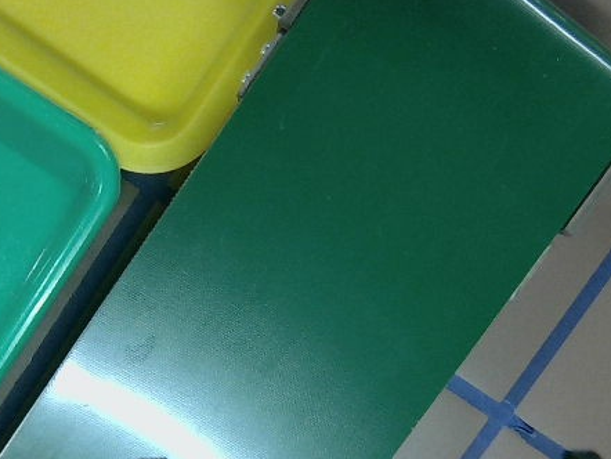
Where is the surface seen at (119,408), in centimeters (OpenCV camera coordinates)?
(-8.3, 8.0, 28.6)

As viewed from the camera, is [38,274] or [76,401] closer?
[76,401]

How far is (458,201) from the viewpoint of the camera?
282 mm

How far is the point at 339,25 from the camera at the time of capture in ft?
0.885

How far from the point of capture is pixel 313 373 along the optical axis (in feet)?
0.948

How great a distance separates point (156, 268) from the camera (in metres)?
0.279

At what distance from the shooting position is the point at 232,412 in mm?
289

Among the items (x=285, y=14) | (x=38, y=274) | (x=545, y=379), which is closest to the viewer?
(x=285, y=14)

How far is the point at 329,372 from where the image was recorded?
28.9 centimetres

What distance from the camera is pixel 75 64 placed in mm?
328

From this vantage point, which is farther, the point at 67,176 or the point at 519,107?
the point at 67,176

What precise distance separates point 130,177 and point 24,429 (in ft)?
0.435

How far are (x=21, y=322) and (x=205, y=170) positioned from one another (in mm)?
128

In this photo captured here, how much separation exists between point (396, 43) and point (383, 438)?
17.6 cm

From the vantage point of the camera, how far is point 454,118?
0.911 ft

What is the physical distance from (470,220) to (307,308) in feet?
0.269

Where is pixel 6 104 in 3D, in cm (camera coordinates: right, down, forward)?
(-14.0, -5.9, 30.4)

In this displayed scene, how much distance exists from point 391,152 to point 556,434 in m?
0.218

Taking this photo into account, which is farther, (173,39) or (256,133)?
(173,39)

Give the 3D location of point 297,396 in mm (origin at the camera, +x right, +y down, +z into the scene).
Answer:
(-3, 75, 290)

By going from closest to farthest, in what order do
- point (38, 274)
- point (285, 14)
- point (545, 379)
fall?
point (285, 14), point (38, 274), point (545, 379)

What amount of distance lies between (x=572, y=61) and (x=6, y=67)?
10.03 inches

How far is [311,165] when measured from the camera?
0.909ft
